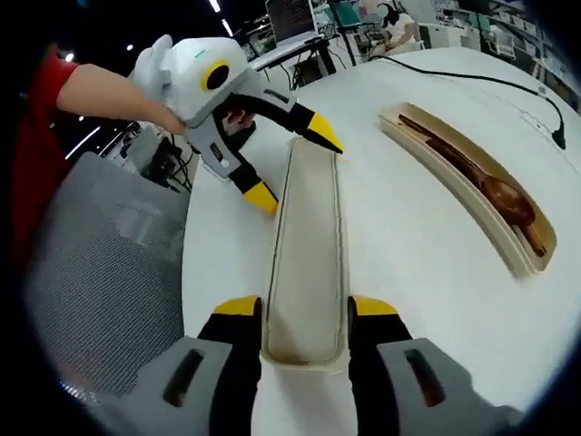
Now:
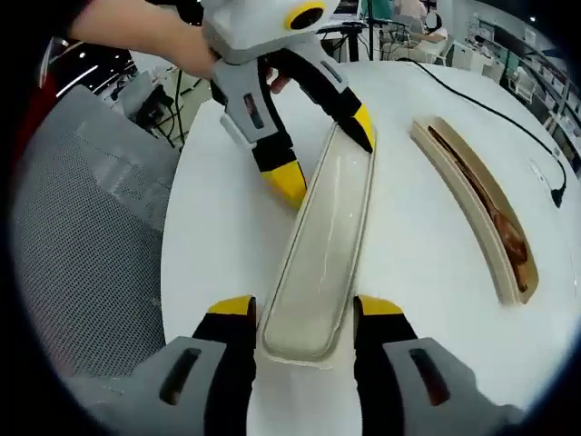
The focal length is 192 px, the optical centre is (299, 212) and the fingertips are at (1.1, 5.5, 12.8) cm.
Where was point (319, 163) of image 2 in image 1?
[284, 177]
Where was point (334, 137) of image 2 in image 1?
[294, 151]
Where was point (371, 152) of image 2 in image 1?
[342, 152]
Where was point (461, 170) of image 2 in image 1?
[437, 148]
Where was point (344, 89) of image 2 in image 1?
[292, 107]
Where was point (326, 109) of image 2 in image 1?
[287, 127]
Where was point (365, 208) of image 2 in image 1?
[337, 206]
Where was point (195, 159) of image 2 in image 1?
[201, 200]
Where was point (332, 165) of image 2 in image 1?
[296, 174]
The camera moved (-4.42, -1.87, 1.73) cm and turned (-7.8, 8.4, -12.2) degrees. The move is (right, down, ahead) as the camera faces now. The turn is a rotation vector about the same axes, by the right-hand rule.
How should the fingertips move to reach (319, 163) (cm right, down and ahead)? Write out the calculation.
In image 1: (284, 177)
Lens distortion: small
Without the rotation = (284, 177) rotated by (7.8, -8.4, 12.2) degrees = (265, 143)
Disparity in x = 265 - 319 = -54 px
Pixels from centre = 265 - 299 = -34 px
Depth = (focal length × move right - pixels from centre × move ahead) / disparity = (192 × (-4.42) - (-34) × 1.73) / (-54) = (-848.64 - (-58.82)) / (-54) = -789.82 / (-54) = 14.6 cm
Right of the camera = (x - centre x) × depth / focal length = (319 - 299) × 14.6 / 192 = 1.5 cm
Down from the camera = (y - centre y) × depth / focal length = (163 - 212) × 14.6 / 192 = -3.7 cm
From the fingertips = (right, down, depth) - fingertips = (1.5, -3.7, 14.6) - (1.1, 5.5, 12.8) = (0.4, -9.2, 1.8) cm
Between the fingers? no
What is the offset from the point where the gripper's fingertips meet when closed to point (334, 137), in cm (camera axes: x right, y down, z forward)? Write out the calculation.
In image 1: (294, 151)
Lens distortion: small
Without the rotation = (294, 151) rotated by (7.8, -8.4, 12.2) degrees = (282, 117)
Disparity in x = 282 - 334 = -52 px
Pixels from centre = 282 - 299 = -17 px
Depth = (focal length × move right - pixels from centre × move ahead) / disparity = (192 × (-4.42) - (-17) × 1.73) / (-52) = (-848.64 - (-29.41)) / (-52) = -819.23 / (-52) = 15.8 cm
Right of the camera ≈ 3.1 cm
Down from the camera ≈ -6.6 cm
From the fingertips = (right, down, depth) - fingertips = (3.1, -6.6, 15.8) - (1.1, 5.5, 12.8) = (2.0, -12.1, 3.0) cm
Between the fingers? no
